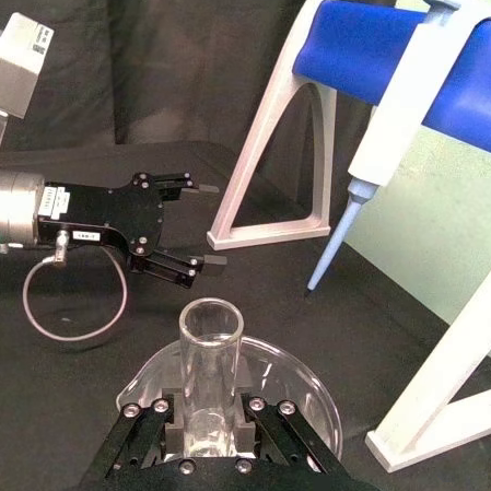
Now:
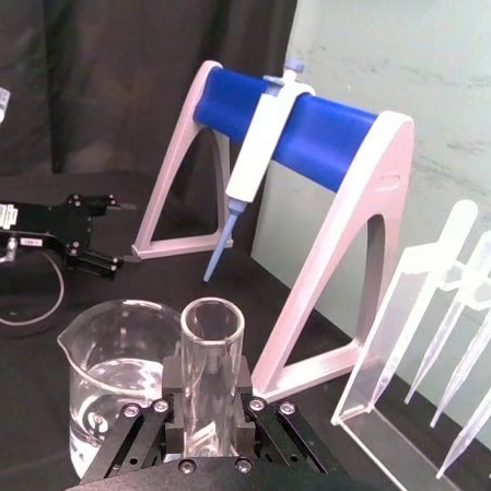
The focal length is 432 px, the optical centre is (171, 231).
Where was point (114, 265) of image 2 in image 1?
[192, 268]
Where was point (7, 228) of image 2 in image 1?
[56, 217]
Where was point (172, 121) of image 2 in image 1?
[255, 80]
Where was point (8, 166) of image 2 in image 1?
[66, 137]
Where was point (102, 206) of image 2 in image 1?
[175, 188]
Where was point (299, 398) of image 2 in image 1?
[446, 462]
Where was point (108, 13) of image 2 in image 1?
out of view
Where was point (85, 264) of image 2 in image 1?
[155, 266]
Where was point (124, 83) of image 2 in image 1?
[196, 37]
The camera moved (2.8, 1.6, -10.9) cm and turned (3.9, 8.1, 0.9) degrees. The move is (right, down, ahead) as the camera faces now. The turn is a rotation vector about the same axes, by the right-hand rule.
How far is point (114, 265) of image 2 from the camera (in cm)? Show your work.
In image 1: (192, 268)
Lens distortion: small
With the camera's turn undone = (192, 268) rotated by (-3.9, -8.1, -0.9) degrees = (132, 298)
Disparity in y = 298 − 265 = 33 px
Pixels from centre = 298 − 231 = 67 px
Depth = (focal length × move down − pixels from centre × move ahead) ÷ disparity = (432 × 1.6 − 67 × (-10.9)) ÷ 33 = (691.2 − (-730.3)) ÷ 33 = 1421.5 ÷ 33 = 43.1 cm
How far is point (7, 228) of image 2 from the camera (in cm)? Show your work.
In image 1: (56, 217)
Lens distortion: small
With the camera's turn undone = (56, 217) rotated by (-3.9, -8.1, -0.9) degrees = (-12, 249)
Disparity in y = 249 − 228 = 21 px
Pixels from centre = 249 − 231 = 18 px
Depth = (focal length × move down − pixels from centre × move ahead) ÷ disparity = (432 × 1.6 − 18 × (-10.9)) ÷ 21 = (691.2 − (-196.2)) ÷ 21 = 887.4 ÷ 21 = 42.3 cm
